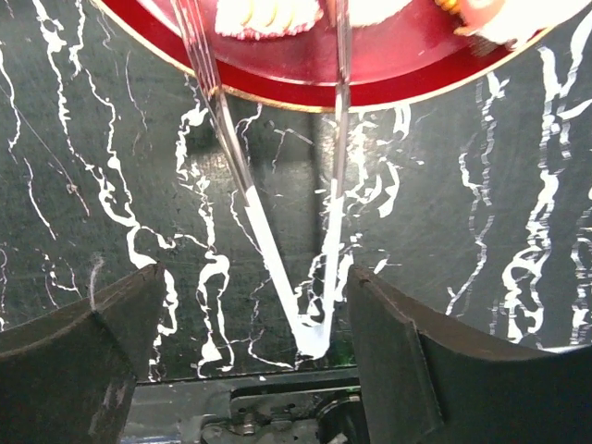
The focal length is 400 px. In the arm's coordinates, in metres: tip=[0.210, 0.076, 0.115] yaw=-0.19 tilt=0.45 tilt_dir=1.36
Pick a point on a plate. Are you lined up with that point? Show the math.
Plate: at (413, 60)
Where the gripper would land: (256, 183)
Gap right in the image ≈ 0.085 m
Gap up in the image ≈ 0.070 m
Image right, in the arm's axes = (cos(yaw), sin(yaw)) = (cos(-0.19), sin(-0.19)) = (0.982, -0.189)
Image up, in the arm's axes = (-sin(yaw), cos(yaw)) = (0.189, 0.982)
Move = gap right · image right + gap up · image up = 0.085 · (0.982, -0.189) + 0.070 · (0.189, 0.982) = (0.097, 0.053) m
Goal = tip + move = (0.210, 0.076) + (0.097, 0.053) = (0.307, 0.129) m
Length of the move = √(0.097² + 0.053²) = 0.111 m
Lined up (within 0.02 m)? 0.111 ≥ 0.02, so no
